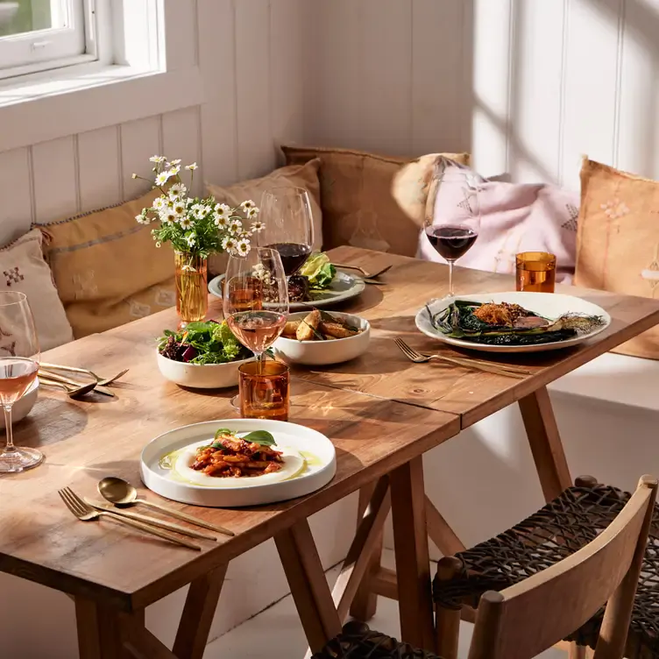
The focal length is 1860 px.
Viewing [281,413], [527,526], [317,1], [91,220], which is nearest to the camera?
[281,413]

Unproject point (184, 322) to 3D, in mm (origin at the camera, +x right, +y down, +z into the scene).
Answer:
(-277, -14, 3556)

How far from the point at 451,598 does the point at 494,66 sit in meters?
2.67

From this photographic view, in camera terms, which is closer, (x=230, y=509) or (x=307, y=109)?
(x=230, y=509)

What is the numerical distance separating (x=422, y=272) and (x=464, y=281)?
0.53 feet

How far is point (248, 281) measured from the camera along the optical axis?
2979 millimetres

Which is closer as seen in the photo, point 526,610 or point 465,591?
point 526,610

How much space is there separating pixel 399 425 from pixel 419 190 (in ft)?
9.02

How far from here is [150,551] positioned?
2229 mm

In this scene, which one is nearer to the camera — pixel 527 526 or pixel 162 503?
pixel 162 503

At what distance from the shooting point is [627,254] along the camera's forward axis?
491 cm

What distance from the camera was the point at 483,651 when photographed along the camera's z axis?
2.11 metres

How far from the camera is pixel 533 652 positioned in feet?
7.29

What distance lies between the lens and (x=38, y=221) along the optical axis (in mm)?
4671

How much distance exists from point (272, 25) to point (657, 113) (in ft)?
4.32

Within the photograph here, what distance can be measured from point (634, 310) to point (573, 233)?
1.39 metres

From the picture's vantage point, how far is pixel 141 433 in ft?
9.24

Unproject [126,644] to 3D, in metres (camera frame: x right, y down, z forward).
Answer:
(-0.27, 0.42, 2.48)

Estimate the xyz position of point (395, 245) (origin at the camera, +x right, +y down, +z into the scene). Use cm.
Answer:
(20, -25, 562)

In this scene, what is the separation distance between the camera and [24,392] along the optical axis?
104 inches

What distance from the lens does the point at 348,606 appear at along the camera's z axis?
13.0ft

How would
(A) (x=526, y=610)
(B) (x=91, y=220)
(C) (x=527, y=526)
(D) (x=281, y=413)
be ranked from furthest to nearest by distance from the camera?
1. (B) (x=91, y=220)
2. (C) (x=527, y=526)
3. (D) (x=281, y=413)
4. (A) (x=526, y=610)

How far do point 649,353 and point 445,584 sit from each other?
1912 millimetres
